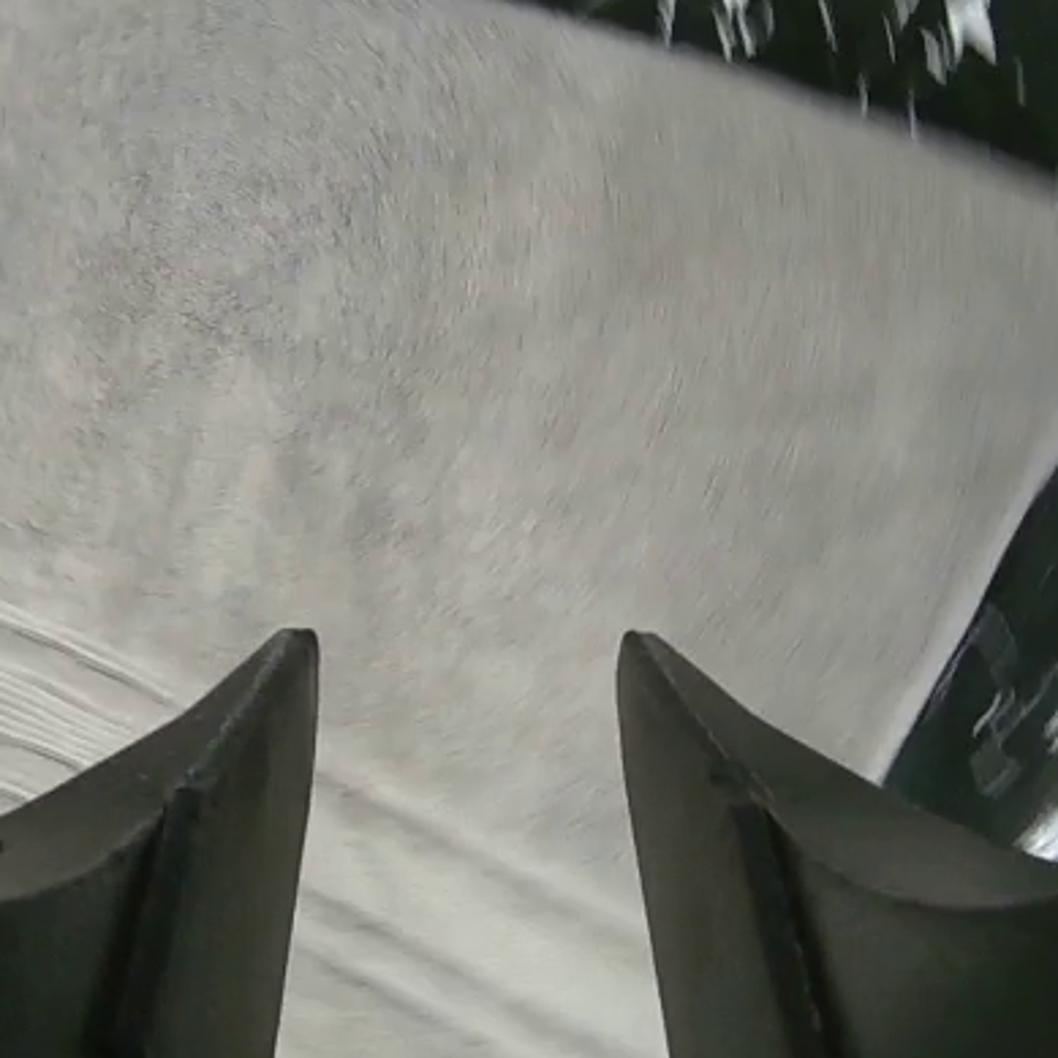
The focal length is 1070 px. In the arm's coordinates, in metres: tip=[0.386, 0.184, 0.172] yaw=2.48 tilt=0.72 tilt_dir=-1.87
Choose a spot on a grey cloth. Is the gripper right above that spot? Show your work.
Grey cloth: pixel (417, 319)
Going straight down, the gripper lands at: (643, 465)
Offset right in the picture ≈ -0.066 m
Offset up in the picture ≈ 0.041 m
Picture right, in the arm's axes = (cos(yaw), sin(yaw)) = (cos(2.48), sin(2.48)) = (-0.789, 0.614)
Picture up, in the arm's axes = (-sin(yaw), cos(yaw)) = (-0.614, -0.789)
Move = offset right × picture right + offset up × picture up = -0.066 × (-0.789, 0.614) + 0.041 × (-0.614, -0.789) = (0.027, -0.073) m
New position = tip + move = (0.386, 0.184) + (0.027, -0.073) = (0.413, 0.111) m
Length of the move = √(0.027² + (-0.073)²) = 0.078 m
Lined up (within 0.02 m)? 0.078 ≥ 0.02, so no
